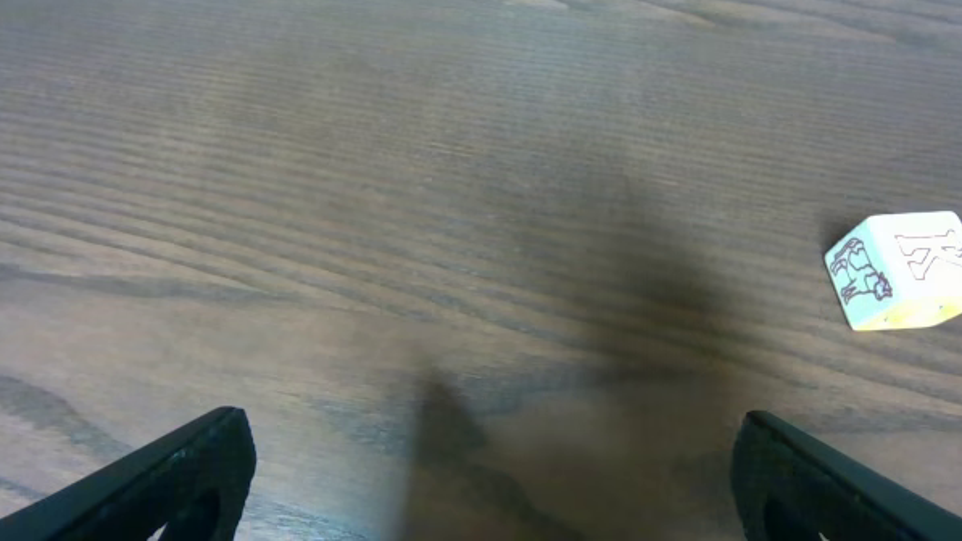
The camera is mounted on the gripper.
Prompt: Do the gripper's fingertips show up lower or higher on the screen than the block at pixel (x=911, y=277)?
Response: The gripper's fingertips are lower in the 2D image.

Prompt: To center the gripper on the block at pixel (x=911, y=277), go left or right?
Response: Pretty sure it's right.

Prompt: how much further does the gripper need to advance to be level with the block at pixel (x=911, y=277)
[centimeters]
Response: Still 7.1 centimeters.

